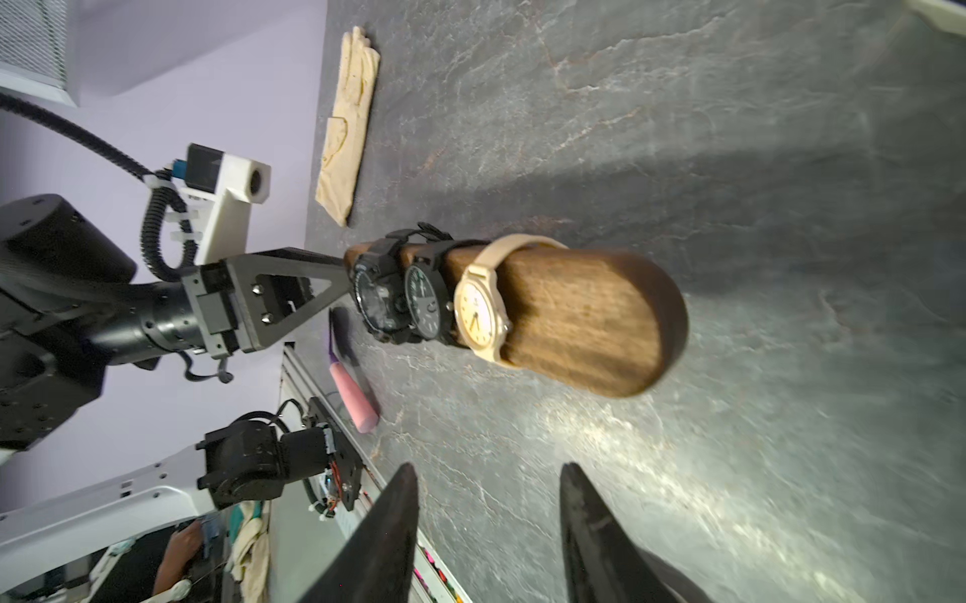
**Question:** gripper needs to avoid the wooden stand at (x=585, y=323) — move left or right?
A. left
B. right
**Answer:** A.

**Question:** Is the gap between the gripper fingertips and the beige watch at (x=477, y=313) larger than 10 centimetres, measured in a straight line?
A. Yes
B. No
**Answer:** B.

